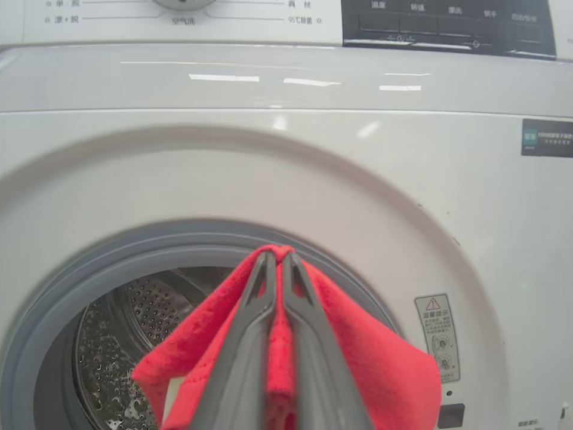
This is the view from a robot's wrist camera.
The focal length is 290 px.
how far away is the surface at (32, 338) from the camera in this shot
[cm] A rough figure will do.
19
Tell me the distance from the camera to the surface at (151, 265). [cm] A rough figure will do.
20
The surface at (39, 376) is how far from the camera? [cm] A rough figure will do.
20
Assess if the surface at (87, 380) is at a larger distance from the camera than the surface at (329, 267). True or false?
true
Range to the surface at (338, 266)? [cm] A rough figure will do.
22
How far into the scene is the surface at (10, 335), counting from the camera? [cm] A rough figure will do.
19
